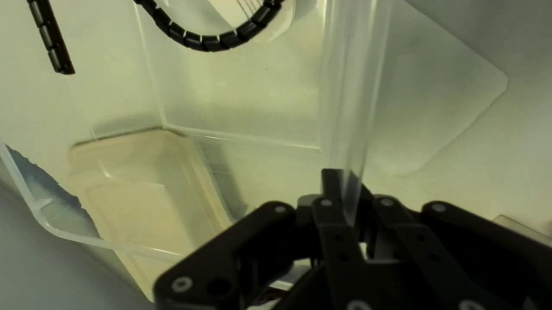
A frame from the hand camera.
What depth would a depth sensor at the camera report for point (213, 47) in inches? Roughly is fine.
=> 10 in.
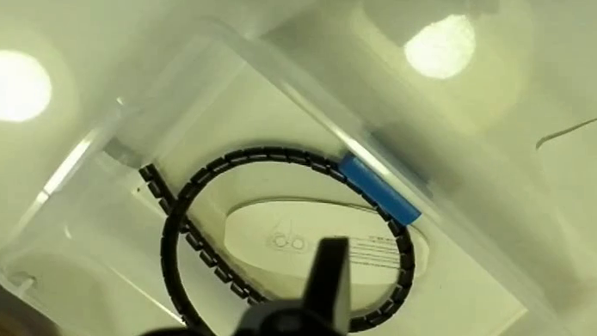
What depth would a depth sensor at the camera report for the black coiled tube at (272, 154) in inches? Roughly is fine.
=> 17 in.
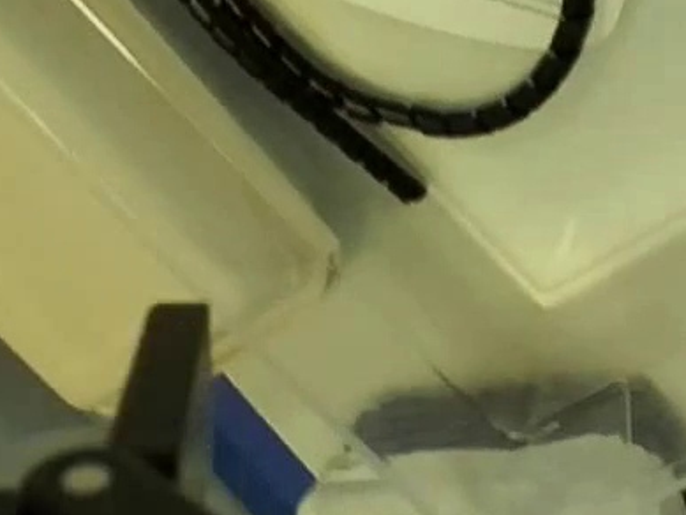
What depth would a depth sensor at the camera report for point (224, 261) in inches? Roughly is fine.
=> 18 in.
